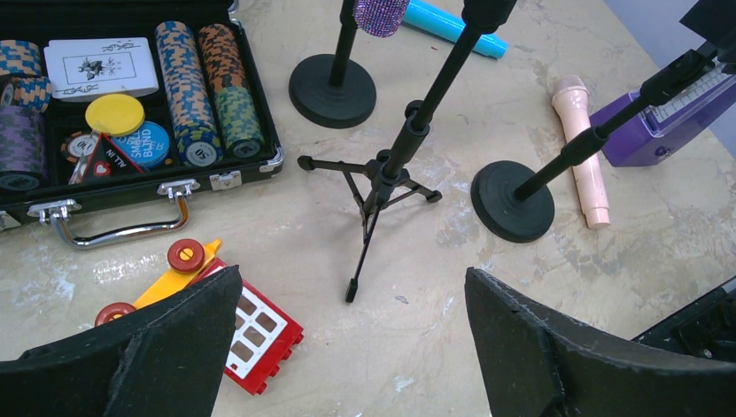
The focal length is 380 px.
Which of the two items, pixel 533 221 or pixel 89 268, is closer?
pixel 89 268

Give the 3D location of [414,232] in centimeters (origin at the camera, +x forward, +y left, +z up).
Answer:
(42.7, -5.3, -2.7)

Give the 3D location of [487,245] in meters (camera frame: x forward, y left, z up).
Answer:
(0.443, -0.140, -0.044)

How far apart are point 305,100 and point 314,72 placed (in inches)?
1.82

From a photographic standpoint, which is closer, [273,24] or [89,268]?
[89,268]

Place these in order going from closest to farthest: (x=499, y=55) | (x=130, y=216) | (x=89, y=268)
(x=89, y=268) → (x=130, y=216) → (x=499, y=55)

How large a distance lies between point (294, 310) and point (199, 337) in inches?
10.20

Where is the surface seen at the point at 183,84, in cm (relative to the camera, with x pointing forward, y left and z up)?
(38.1, 18.4, 12.4)

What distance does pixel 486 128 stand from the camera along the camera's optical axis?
1.723 ft

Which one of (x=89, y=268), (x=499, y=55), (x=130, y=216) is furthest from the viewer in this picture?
(x=499, y=55)

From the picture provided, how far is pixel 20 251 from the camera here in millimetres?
327

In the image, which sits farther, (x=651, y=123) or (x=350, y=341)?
(x=651, y=123)

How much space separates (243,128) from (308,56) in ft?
0.595

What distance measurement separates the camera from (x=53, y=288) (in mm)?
321

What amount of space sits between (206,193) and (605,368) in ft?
1.273

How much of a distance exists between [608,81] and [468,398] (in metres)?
0.587

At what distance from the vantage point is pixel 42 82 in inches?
14.16

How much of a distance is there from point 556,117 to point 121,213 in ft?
1.898

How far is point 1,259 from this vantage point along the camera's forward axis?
0.321 meters

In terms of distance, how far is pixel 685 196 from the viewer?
1.858 ft

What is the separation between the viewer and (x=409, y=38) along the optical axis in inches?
22.34

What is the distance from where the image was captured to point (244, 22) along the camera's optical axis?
502mm

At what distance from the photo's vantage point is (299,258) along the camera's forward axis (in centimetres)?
38.3
